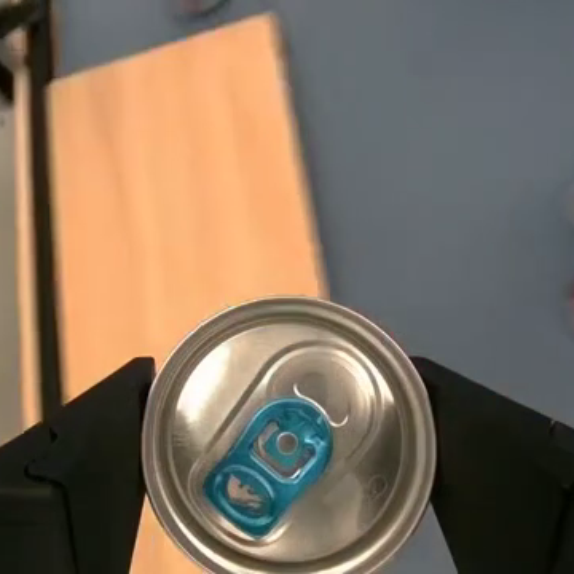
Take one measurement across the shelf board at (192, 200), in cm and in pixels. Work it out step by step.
Real span ~ 19.3 cm
Edge pixels: (54, 228), (304, 179)
Span in pixels = sqrt((304 - 54)**2 + (228 - 179)**2) = 255 px
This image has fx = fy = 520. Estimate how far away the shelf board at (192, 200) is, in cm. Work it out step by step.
Depth = focal length * real span / span in pixels = 520 * 19.3 / 255 = 39.4 cm
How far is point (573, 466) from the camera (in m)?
0.062
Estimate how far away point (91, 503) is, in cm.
7.0
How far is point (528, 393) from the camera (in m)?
0.333
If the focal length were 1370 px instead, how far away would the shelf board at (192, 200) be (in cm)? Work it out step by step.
Depth = focal length * real span / span in pixels = 1370 * 19.3 / 255 = 103.7 cm
